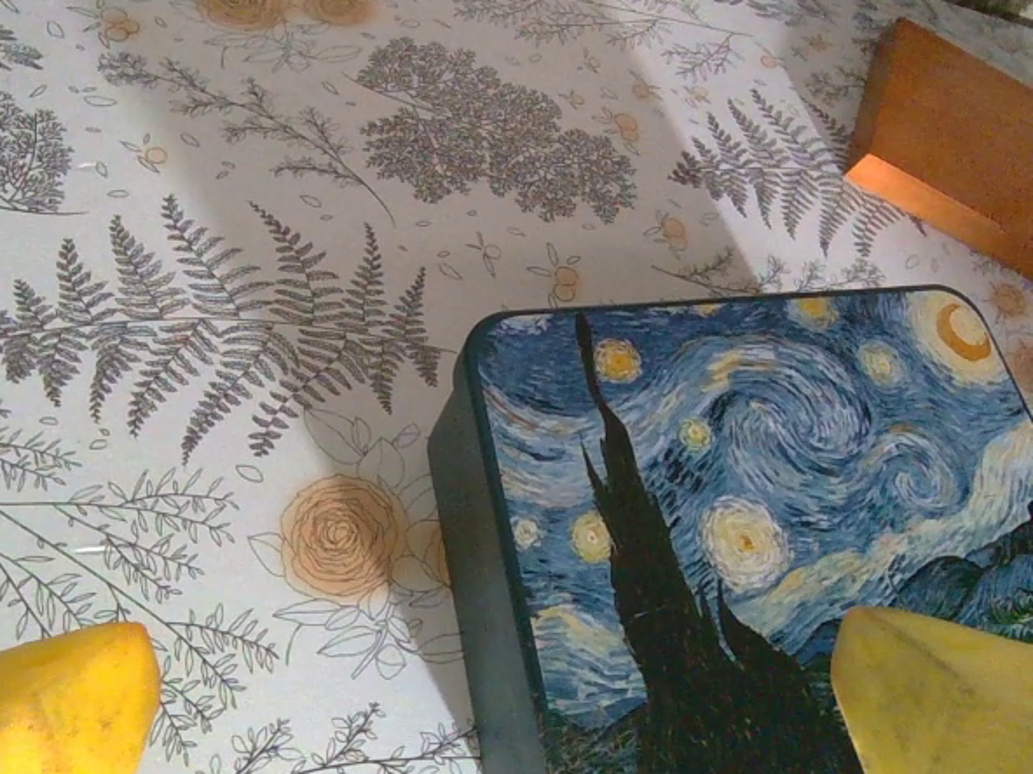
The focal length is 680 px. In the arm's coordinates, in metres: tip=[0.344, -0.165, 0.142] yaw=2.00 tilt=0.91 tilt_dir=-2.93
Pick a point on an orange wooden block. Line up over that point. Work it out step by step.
Orange wooden block: at (941, 147)
Where the gripper would land: (382, 685)
Error right in the picture ≈ 0.268 m
Error up in the picture ≈ 0.248 m
Picture right, in the arm's axes = (cos(yaw), sin(yaw)) = (cos(2.00), sin(2.00)) = (-0.416, 0.909)
Picture up, in the arm's axes = (-sin(yaw), cos(yaw)) = (-0.909, -0.416)
Move = error right * picture right + error up * picture up = 0.268 * (-0.416, 0.909) + 0.248 * (-0.909, -0.416) = (-0.337, 0.140) m
Target = tip + move = (0.344, -0.165) + (-0.337, 0.140) = (0.007, -0.025) m
Distance to move = sqrt((-0.337)^2 + 0.140^2) = 0.365 m
Already lined up (within 0.02 m)? 0.365 >= 0.02, so no
